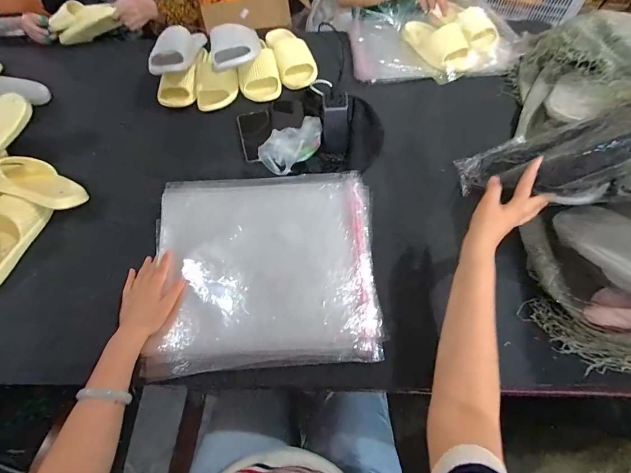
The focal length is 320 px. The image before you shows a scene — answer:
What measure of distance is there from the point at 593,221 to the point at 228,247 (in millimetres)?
623

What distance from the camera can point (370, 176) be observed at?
76.5 cm

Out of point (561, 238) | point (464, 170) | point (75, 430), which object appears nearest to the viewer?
point (75, 430)

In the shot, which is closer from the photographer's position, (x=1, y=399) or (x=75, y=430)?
(x=75, y=430)

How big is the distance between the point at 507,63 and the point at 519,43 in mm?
63

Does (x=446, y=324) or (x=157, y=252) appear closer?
(x=446, y=324)

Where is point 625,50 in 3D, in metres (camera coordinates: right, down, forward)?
(0.646, -0.388, 0.672)

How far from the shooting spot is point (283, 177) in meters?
0.65

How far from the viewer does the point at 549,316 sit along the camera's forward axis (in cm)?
50.5

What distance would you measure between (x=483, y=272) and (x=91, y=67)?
4.370ft

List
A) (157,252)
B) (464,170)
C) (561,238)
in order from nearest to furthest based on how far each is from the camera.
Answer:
(561,238) → (157,252) → (464,170)

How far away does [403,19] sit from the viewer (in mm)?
933

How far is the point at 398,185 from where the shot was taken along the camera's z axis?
0.74m

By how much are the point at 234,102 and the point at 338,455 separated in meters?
0.84

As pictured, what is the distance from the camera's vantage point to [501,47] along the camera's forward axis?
84.4cm

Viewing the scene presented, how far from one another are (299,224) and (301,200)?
5.1 cm

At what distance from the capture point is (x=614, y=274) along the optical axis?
0.46m

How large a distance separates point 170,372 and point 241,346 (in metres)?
0.12

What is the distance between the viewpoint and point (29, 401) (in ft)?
2.69

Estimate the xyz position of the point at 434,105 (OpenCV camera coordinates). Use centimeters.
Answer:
(31.8, -35.3, 86.3)

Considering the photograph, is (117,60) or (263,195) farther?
(117,60)

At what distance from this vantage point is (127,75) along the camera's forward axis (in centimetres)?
114.7

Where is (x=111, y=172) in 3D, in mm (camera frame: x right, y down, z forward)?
(-474, -148, 746)
